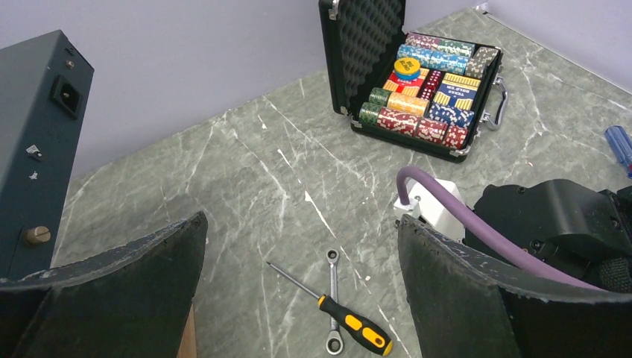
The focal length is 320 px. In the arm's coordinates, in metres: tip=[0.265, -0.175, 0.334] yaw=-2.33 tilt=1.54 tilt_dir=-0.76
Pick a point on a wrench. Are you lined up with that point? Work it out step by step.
Wrench: at (335, 339)
Going straight down, the gripper lands at: (336, 349)
Error right in the image ≈ -0.001 m
Error up in the image ≈ 0.010 m
Image right, in the arm's axes = (cos(yaw), sin(yaw)) = (cos(-2.33), sin(-2.33)) = (-0.688, -0.725)
Image up, in the arm's axes = (-sin(yaw), cos(yaw)) = (0.725, -0.688)
Move = error right · image right + error up · image up = -0.001 · (-0.688, -0.725) + 0.010 · (0.725, -0.688) = (0.008, -0.006) m
Goal = tip + move = (0.265, -0.175) + (0.008, -0.006) = (0.273, -0.181) m
Length of the move = √(0.008² + (-0.006)²) = 0.010 m
Lined up (within 0.02 m)? 0.010 < 0.02, so yes
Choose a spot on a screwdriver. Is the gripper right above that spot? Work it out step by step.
Screwdriver: at (365, 331)
Going straight down, the gripper lands at: (336, 349)
Error right in the image ≈ 0.037 m
Error up in the image ≈ 0.013 m
Image right, in the arm's axes = (cos(yaw), sin(yaw)) = (cos(-2.33), sin(-2.33)) = (-0.688, -0.725)
Image up, in the arm's axes = (-sin(yaw), cos(yaw)) = (0.725, -0.688)
Move = error right · image right + error up · image up = 0.037 · (-0.688, -0.725) + 0.013 · (0.725, -0.688) = (-0.016, -0.036) m
Goal = tip + move = (0.265, -0.175) + (-0.016, -0.036) = (0.249, -0.211) m
Length of the move = √((-0.016)² + (-0.036)²) = 0.039 m
Lined up (within 0.02 m)? 0.039 ≥ 0.02, so no
